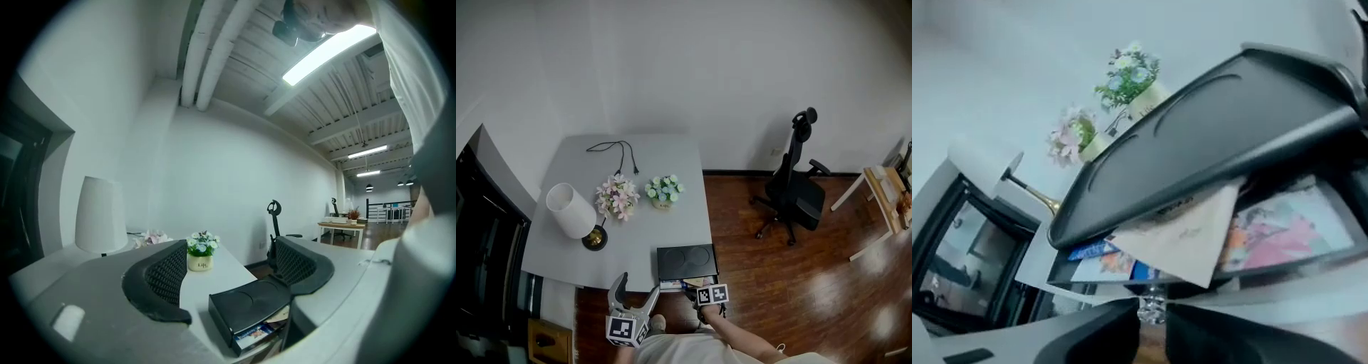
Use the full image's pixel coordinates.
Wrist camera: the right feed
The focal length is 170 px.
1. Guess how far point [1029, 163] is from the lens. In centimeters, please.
90.8
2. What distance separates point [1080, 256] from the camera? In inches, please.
5.0
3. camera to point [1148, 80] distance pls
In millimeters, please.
364
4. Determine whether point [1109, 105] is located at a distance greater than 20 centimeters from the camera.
yes
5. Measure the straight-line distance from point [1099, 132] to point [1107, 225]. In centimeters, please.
44.6
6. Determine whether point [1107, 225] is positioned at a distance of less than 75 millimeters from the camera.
no
